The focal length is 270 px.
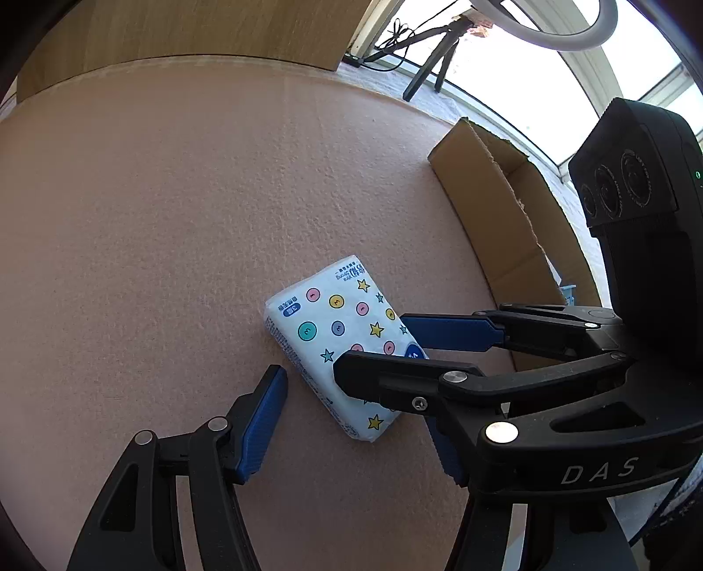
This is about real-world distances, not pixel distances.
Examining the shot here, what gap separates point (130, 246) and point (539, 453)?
18.3 cm

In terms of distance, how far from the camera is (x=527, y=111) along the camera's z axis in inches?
20.17

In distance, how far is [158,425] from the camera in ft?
0.292

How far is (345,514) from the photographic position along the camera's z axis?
0.107 metres

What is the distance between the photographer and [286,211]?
158 millimetres

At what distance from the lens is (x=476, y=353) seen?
0.183 meters

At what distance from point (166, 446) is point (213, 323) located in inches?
2.64

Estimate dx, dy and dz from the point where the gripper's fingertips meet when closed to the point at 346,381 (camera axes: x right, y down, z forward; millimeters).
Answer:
(-3, -2, -28)

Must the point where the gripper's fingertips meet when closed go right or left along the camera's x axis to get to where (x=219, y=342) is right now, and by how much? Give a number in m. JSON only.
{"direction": "left", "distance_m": 0.063}

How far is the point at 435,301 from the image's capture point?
183 mm

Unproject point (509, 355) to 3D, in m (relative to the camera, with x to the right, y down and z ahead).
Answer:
(0.134, 0.048, 0.201)

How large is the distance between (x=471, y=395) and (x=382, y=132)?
0.268m

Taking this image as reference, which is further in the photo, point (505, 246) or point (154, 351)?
point (505, 246)

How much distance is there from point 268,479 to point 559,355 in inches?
5.89

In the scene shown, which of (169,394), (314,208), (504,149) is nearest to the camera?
(169,394)

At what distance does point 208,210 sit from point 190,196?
0.056 feet

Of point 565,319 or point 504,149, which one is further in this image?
point 504,149

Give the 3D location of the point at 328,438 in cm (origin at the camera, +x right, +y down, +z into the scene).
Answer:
(-1.2, 6.9, 12.1)

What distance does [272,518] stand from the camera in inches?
3.68

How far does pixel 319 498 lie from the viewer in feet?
0.350

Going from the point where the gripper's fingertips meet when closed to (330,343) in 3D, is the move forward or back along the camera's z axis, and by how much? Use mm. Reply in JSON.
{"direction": "back", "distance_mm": 19}

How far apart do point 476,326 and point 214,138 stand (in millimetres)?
214

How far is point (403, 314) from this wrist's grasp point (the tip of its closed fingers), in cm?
5.5

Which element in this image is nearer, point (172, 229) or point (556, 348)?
point (556, 348)

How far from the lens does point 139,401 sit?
8.9 cm

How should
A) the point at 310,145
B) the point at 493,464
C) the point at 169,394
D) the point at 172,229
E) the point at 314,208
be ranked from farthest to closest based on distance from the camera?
the point at 310,145 > the point at 314,208 > the point at 172,229 > the point at 169,394 > the point at 493,464

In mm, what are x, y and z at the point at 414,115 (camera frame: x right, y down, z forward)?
(85, -252, 301)
